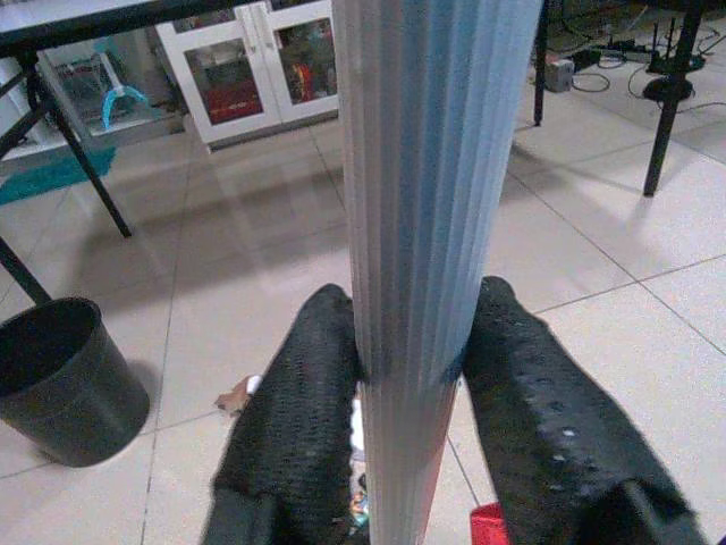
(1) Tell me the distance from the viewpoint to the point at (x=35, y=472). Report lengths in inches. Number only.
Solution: 35.3
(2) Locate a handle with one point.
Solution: (x=425, y=216)
